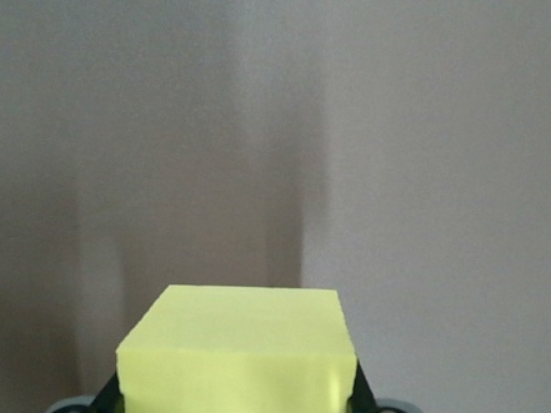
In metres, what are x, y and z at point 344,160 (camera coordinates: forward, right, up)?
(0.212, 0.030, 0.020)

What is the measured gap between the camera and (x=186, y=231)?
208 mm

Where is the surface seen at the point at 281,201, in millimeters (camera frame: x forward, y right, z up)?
(211, 3, 2)

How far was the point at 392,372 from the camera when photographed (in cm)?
23.0

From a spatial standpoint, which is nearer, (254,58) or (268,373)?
(268,373)

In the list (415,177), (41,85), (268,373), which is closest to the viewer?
(268,373)

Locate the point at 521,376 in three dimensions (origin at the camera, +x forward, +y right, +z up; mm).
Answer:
(239, 123, -85)

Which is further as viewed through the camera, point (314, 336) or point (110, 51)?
point (110, 51)

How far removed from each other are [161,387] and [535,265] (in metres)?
0.189

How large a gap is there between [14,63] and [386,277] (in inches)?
7.12

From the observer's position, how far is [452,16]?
0.208 metres

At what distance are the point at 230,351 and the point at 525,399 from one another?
0.193 m

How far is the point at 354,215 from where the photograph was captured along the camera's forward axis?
0.709ft

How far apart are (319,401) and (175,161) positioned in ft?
0.388

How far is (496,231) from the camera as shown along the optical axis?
8.90 inches

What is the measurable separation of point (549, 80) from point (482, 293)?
0.336 ft

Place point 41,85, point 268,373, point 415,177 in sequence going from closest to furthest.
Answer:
point 268,373
point 41,85
point 415,177

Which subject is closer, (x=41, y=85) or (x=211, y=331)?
(x=211, y=331)

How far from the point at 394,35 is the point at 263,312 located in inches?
5.21

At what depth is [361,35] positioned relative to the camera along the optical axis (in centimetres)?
20.5

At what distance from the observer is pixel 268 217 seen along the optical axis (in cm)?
21.1

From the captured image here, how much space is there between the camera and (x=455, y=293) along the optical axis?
0.228 m

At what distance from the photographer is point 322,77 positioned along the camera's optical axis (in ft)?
0.673
